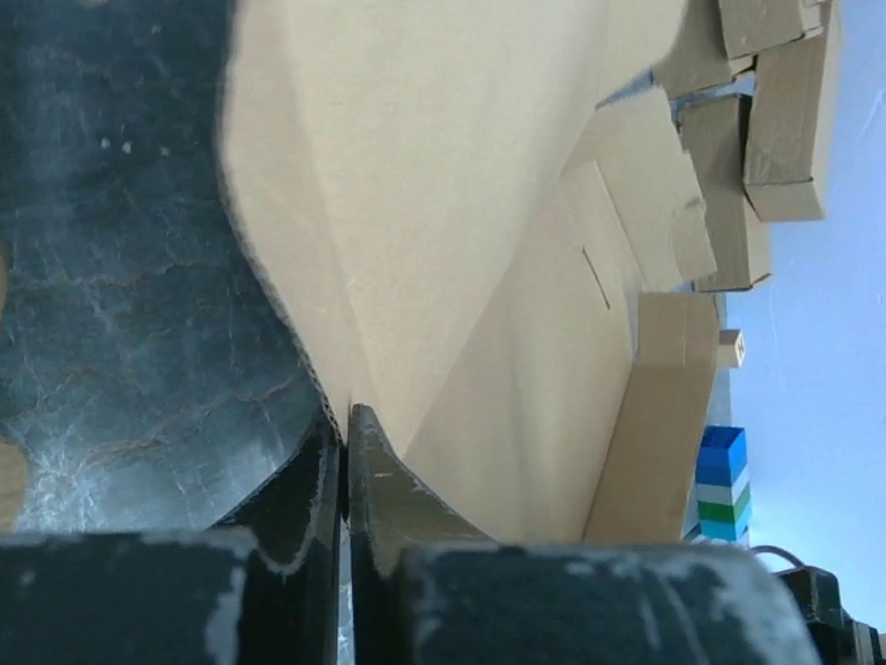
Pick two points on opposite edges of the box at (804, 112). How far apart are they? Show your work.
Physical size ≈ 7.2 cm
Endpoints: (753, 107), (834, 115)
Apparent size = √((834 − 753)² + (115 − 107)²) = 81 px
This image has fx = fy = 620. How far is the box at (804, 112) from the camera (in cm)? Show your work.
Distance from the camera = focal length × physical size / apparent size = 620 × 7.2 / 81 = 55.1 cm
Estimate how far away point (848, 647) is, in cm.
21.9
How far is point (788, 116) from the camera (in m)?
0.532
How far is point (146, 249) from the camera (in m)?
0.208
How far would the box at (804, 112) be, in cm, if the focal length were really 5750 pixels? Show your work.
Distance from the camera = focal length × physical size / apparent size = 5750 × 7.2 / 81 = 511.1 cm
